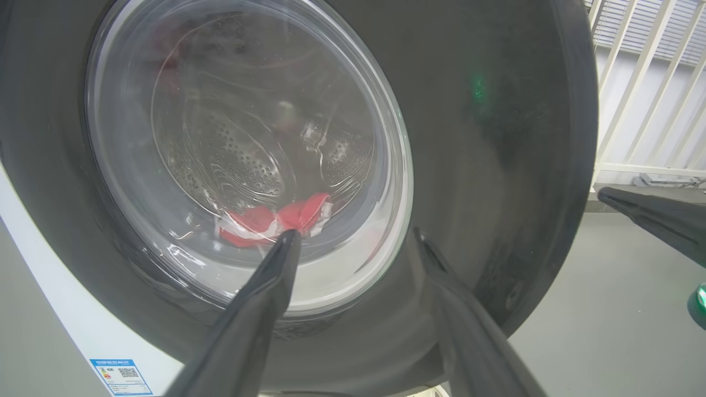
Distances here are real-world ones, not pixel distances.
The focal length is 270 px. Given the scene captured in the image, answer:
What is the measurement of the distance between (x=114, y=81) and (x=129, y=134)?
0.196 feet

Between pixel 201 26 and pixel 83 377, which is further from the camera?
pixel 83 377

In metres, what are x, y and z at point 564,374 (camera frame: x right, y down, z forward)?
(0.471, 0.405, 0.571)

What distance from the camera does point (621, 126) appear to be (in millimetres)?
1313

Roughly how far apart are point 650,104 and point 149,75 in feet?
6.63

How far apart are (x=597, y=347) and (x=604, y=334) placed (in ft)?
0.20

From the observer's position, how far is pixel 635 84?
120.0cm

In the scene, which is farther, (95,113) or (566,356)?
(566,356)

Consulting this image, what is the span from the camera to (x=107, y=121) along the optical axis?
269 millimetres

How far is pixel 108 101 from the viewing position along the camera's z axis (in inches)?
10.22

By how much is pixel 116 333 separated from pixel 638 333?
1.16 metres

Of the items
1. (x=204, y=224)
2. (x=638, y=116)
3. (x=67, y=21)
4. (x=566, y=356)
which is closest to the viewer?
(x=67, y=21)

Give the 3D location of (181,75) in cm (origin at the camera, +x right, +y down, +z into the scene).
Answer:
(-18.8, -12.9, 28.8)

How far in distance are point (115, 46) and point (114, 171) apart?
0.13 meters

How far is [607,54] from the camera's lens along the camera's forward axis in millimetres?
1179

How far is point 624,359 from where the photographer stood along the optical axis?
1.953 ft

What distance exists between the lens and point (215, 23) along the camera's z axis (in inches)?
9.94

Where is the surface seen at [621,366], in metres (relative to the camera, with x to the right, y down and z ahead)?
(0.623, 0.404, 0.578)

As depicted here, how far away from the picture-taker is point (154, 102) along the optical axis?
292mm

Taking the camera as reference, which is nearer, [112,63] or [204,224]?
[112,63]

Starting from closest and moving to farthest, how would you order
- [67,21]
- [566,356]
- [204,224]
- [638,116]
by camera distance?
[67,21], [204,224], [566,356], [638,116]

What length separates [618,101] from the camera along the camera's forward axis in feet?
4.18

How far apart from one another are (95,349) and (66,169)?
31.9cm
